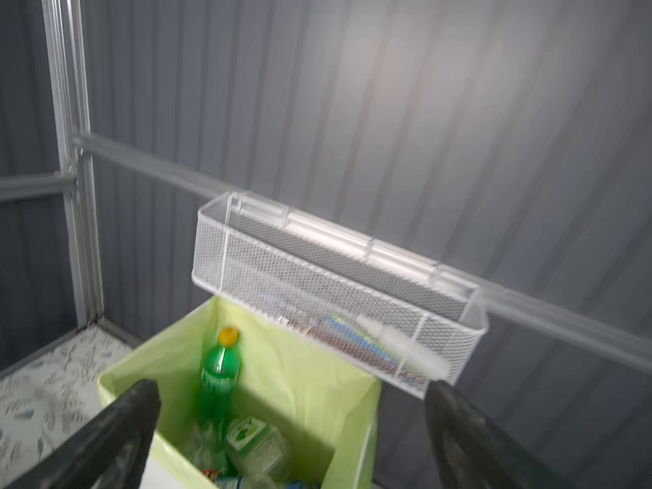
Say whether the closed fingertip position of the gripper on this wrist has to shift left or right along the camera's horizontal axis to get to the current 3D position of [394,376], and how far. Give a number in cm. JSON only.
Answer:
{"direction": "right", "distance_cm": 9.4}

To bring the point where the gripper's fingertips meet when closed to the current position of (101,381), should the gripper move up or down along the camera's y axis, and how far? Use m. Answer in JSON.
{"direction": "down", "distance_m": 0.091}

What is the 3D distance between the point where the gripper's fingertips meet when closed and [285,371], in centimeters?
38.3

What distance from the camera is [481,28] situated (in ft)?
1.07

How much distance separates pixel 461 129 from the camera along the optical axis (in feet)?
1.19

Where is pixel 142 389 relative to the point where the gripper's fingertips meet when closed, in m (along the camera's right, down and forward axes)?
(-0.045, -0.005, -0.013)

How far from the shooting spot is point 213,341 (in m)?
0.46

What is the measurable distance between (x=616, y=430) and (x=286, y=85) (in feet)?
2.12

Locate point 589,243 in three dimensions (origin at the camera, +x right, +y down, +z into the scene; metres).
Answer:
(0.311, -0.002, 0.370)

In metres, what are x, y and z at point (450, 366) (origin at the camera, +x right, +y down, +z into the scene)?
(0.144, 0.136, 0.351)

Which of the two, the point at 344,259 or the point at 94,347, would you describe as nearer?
the point at 344,259

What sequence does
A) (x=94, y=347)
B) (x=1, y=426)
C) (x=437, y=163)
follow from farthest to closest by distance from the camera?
(x=94, y=347)
(x=1, y=426)
(x=437, y=163)

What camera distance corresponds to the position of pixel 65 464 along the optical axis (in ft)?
0.18

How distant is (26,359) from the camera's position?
0.59m

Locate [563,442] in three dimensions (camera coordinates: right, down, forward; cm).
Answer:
(34.7, 27.3, 46.0)

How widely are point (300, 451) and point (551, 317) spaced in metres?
0.43

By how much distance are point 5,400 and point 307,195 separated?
2.314 ft

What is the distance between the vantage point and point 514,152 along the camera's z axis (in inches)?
14.10

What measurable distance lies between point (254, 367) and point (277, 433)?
0.328 ft

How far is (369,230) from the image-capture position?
17.22 inches

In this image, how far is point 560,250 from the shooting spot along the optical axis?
0.38 m

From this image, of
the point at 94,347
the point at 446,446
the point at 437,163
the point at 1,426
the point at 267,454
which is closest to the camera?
the point at 446,446

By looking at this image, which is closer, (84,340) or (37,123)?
(37,123)

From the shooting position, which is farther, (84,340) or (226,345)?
(84,340)

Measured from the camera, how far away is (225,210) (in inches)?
17.68

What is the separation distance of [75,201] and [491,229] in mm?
830

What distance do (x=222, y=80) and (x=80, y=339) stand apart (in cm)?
69.2
